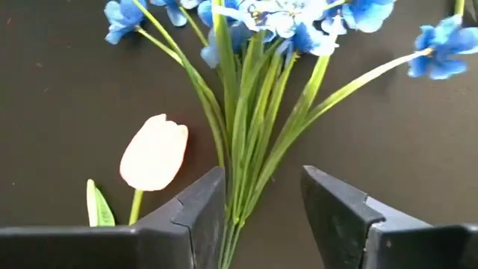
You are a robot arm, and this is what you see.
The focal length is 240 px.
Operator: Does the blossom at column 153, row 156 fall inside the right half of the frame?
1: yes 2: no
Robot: 2: no
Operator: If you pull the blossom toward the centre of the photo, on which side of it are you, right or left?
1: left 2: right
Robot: 2: right
